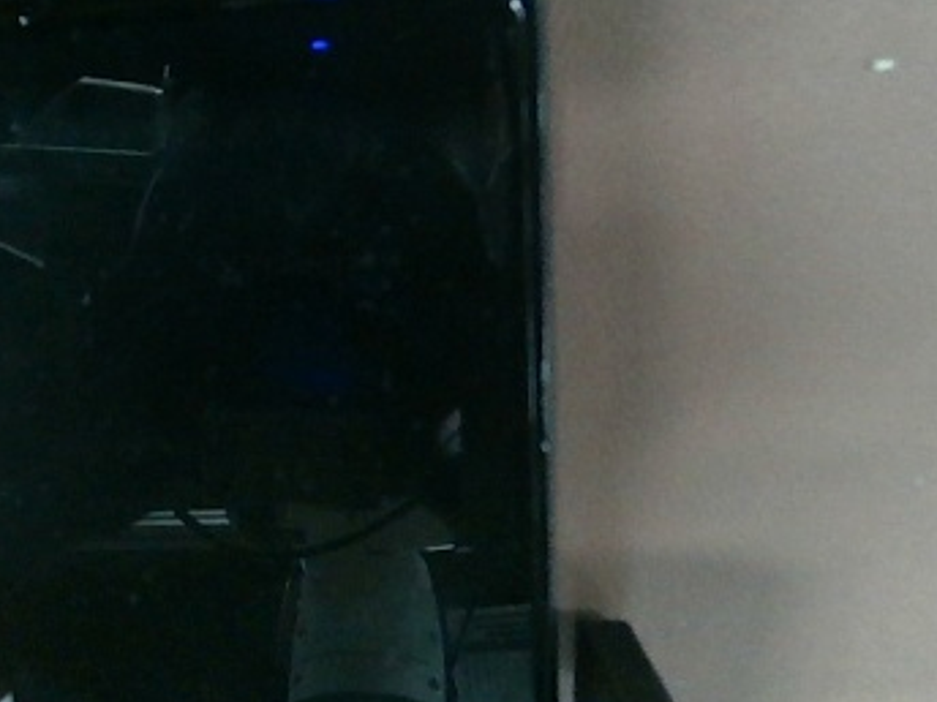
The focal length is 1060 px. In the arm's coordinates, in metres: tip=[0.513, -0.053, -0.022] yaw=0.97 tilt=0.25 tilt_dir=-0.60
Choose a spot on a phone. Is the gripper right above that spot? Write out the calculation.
Phone: at (213, 221)
Going straight down, the gripper lands at: (275, 643)
Error right in the picture ≈ -0.002 m
Error up in the picture ≈ 0.079 m
Picture right, in the arm's axes = (cos(yaw), sin(yaw)) = (cos(0.97), sin(0.97)) = (0.565, 0.825)
Picture up, in the arm's axes = (-sin(yaw), cos(yaw)) = (-0.825, 0.565)
Move = error right × picture right + error up × picture up = -0.002 × (0.565, 0.825) + 0.079 × (-0.825, 0.565) = (-0.066, 0.043) m
New position = tip + move = (0.513, -0.053) + (-0.066, 0.043) = (0.447, -0.010) m
Distance to move = √((-0.066)² + 0.043²) = 0.079 m
Lined up (within 0.02 m)? 0.079 ≥ 0.02, so no
